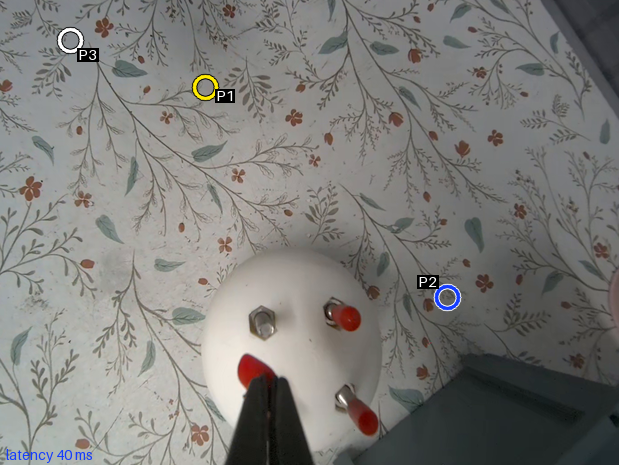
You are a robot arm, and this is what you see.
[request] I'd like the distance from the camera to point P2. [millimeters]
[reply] 306
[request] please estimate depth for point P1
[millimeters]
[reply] 284
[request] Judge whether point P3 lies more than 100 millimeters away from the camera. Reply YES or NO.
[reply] YES
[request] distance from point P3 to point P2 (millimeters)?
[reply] 432
